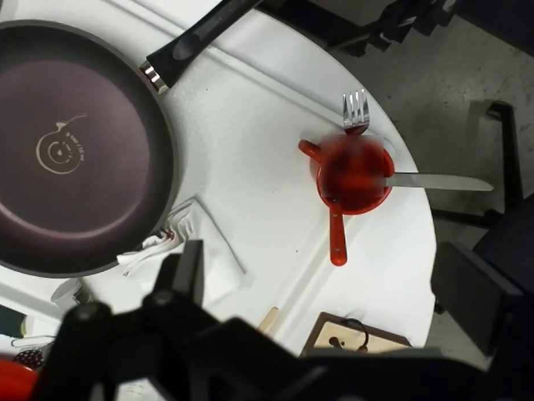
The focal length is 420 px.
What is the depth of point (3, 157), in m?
0.56
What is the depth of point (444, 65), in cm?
124.3
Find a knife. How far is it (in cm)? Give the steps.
Pixel: (434, 181)
Opposite edges: (384, 178), (490, 184)
Size in the image = sqrt((490 - 384)**2 + (184 - 178)**2) = 106 px
Actual size ~ 10.8 cm
Distance from the camera = focal length * actual size / size in the image = 420 * 10.8 / 106 = 42.8 cm
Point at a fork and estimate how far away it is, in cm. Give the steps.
Pixel: (355, 110)
Opposite edges: (355, 91), (357, 134)
Size in the image = sqrt((357 - 355)**2 + (134 - 91)**2) = 43 px
Actual size ~ 4.7 cm
Distance from the camera = focal length * actual size / size in the image = 420 * 4.7 / 43 = 45.9 cm
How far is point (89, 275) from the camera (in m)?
0.62
